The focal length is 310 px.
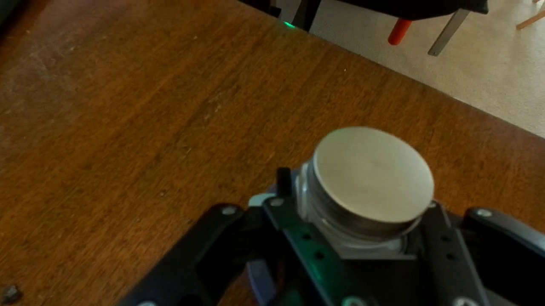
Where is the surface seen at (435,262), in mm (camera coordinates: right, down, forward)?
(44, 29, 85)

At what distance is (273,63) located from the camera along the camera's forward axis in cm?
28.3

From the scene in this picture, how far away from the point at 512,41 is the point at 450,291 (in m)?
1.855

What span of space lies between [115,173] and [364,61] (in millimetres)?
234

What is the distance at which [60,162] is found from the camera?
0.218 metres

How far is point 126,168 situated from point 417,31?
1.555m

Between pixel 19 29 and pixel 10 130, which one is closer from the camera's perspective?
pixel 10 130

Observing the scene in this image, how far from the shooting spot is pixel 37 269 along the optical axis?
0.182m

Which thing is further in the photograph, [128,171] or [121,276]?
[128,171]

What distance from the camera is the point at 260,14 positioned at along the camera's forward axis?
0.315 metres

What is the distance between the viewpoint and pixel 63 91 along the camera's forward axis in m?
0.248

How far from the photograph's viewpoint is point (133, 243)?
0.193 metres

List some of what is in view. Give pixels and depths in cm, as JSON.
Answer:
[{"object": "jar", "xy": [374, 174], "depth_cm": 11.3}]

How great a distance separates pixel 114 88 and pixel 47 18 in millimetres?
109

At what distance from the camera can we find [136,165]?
22.0cm

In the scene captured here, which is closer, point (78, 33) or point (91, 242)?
point (91, 242)

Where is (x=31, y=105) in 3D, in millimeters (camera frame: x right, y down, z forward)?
(-187, -38, 240)

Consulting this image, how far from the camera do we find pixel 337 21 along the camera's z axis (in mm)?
1421
